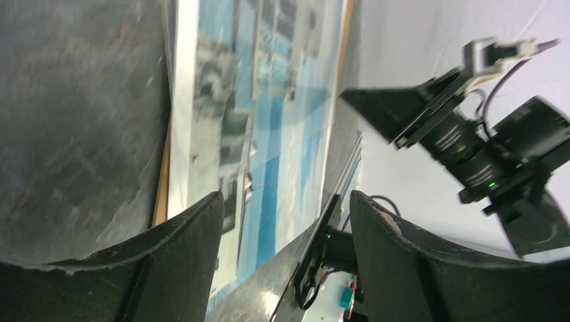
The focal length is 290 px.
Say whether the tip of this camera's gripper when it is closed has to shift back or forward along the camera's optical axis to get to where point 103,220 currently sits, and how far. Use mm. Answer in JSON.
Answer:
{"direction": "back", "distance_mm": 21}

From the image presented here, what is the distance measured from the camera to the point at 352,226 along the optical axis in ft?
0.468

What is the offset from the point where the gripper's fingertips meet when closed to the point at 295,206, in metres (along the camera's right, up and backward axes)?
(0.009, -0.035, -0.199)

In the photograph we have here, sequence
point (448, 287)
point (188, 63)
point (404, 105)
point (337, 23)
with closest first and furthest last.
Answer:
1. point (448, 287)
2. point (188, 63)
3. point (404, 105)
4. point (337, 23)

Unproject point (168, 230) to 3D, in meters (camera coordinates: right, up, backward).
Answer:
(-0.039, -0.022, -0.093)

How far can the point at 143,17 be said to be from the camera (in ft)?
0.427

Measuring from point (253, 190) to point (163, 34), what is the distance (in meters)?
0.138

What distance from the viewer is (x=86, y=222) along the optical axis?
0.121m

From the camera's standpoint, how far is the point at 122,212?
0.137m

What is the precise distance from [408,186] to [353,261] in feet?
1.133

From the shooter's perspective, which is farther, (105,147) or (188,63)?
(188,63)

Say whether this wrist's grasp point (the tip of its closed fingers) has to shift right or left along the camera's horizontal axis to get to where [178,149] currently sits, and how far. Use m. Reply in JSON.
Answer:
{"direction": "left", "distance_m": 0.059}

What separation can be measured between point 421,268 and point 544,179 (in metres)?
0.334

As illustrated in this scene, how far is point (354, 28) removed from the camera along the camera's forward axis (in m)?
0.483

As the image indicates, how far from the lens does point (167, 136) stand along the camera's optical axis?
154mm

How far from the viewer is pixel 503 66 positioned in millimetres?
296

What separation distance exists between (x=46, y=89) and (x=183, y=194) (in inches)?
3.25

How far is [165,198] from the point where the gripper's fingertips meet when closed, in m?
0.066

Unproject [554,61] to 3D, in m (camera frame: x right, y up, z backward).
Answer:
(0.425, 0.162, -0.463)

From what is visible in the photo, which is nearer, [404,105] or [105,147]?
[105,147]

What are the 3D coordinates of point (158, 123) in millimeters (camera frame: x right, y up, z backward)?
(-67, 19, -148)

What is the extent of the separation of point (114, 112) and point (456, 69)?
0.302m

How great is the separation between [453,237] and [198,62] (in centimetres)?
74.5

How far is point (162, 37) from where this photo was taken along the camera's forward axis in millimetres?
141

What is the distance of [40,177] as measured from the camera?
0.104m

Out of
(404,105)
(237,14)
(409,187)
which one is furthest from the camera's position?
(409,187)
